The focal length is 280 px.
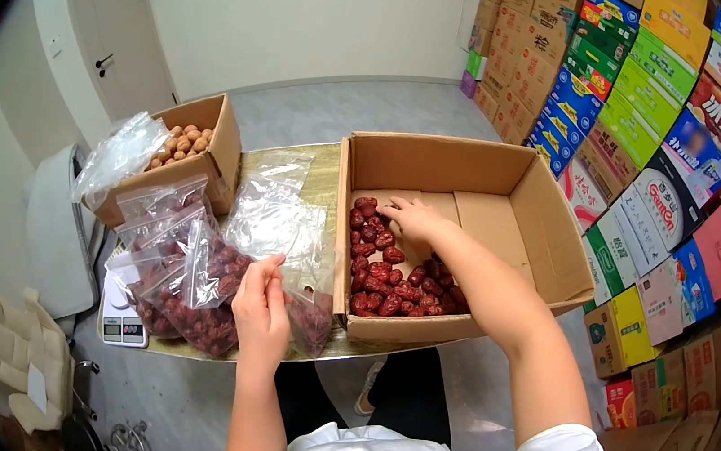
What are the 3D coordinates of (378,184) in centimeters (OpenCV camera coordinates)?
(4.0, -8.9, 59.5)

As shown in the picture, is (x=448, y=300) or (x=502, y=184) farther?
(x=502, y=184)

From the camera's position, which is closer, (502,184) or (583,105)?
(502,184)

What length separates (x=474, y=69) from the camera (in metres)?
2.105

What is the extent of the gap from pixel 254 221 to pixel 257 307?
0.334 m

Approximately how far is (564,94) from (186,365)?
2506 mm

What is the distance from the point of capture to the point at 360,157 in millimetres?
526

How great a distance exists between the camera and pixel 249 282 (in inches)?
10.51

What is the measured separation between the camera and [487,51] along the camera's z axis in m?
1.936

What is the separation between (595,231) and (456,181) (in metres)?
1.172

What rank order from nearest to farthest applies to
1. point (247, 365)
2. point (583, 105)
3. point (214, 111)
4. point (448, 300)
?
point (247, 365) < point (448, 300) < point (214, 111) < point (583, 105)

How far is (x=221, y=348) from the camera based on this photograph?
397mm

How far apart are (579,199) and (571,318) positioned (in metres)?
0.672

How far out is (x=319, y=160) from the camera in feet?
2.258

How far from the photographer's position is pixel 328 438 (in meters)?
0.423

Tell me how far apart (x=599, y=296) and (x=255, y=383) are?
5.124 ft

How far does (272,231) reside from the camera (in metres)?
0.554

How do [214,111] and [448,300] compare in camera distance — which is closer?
[448,300]

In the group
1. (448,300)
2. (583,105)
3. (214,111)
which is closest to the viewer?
(448,300)

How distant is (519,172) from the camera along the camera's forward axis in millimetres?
538

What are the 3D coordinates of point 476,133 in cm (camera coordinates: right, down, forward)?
(89.8, -71.7, 192.4)

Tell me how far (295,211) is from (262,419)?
41.6 cm

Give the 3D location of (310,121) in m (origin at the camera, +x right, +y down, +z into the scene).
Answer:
(-0.377, -0.785, 1.956)
